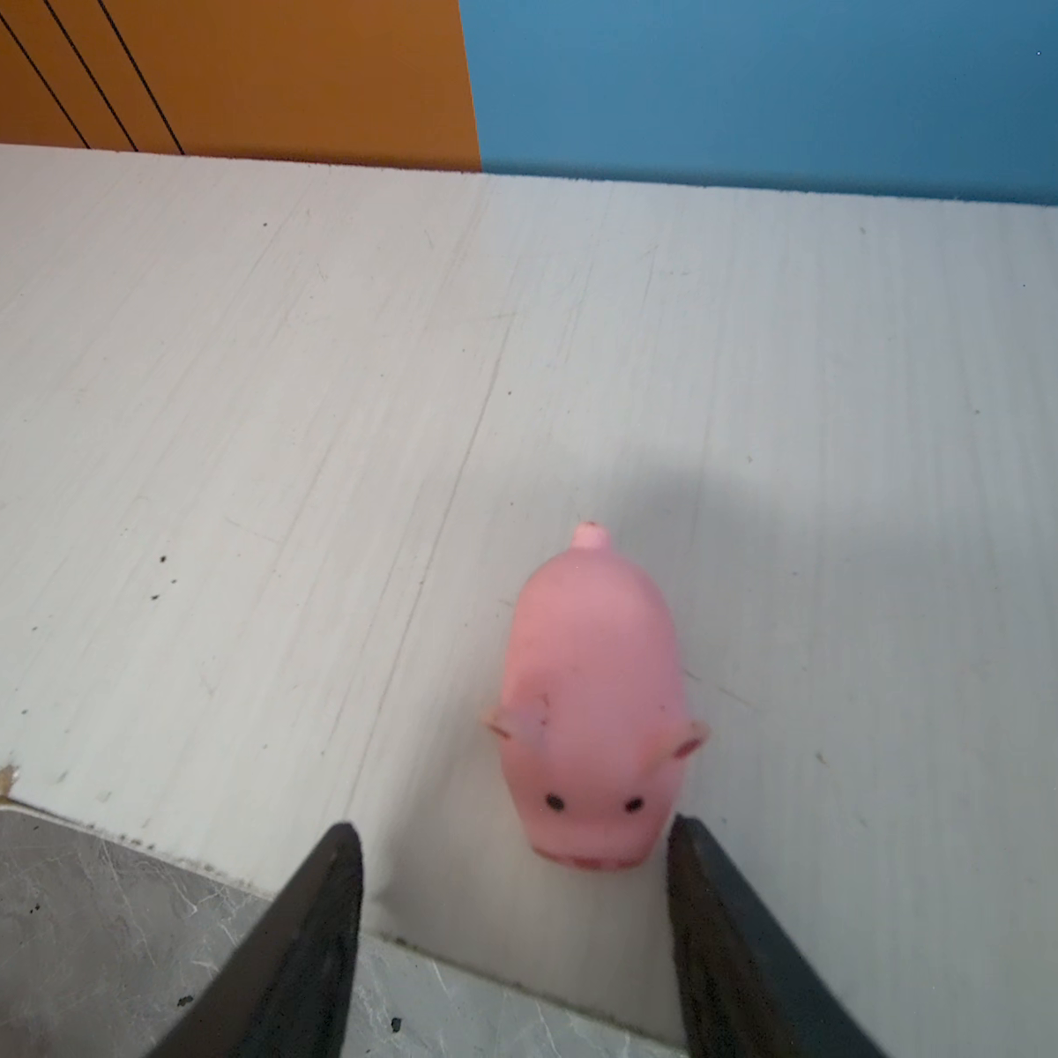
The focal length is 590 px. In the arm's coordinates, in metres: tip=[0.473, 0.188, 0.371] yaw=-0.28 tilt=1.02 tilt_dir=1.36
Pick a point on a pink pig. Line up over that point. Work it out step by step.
Pink pig: pixel (593, 706)
Where the gripper would land: (512, 855)
Offset right in the picture ≈ 0.014 m
Offset up in the picture ≈ 0.016 m
Picture right, in the arm's axes = (cos(yaw), sin(yaw)) = (cos(-0.28), sin(-0.28)) = (0.961, -0.276)
Picture up, in the arm's axes = (-sin(yaw), cos(yaw)) = (0.276, 0.961)
Move = offset right × picture right + offset up × picture up = 0.014 × (0.961, -0.276) + 0.016 × (0.276, 0.961) = (0.018, 0.012) m
Target = tip + move = (0.473, 0.188) + (0.018, 0.012) = (0.491, 0.200) m
Distance to move = √(0.018² + 0.012²) = 0.022 m
Lined up before the move (within 0.02 m)? 0.022 ≥ 0.02, so no
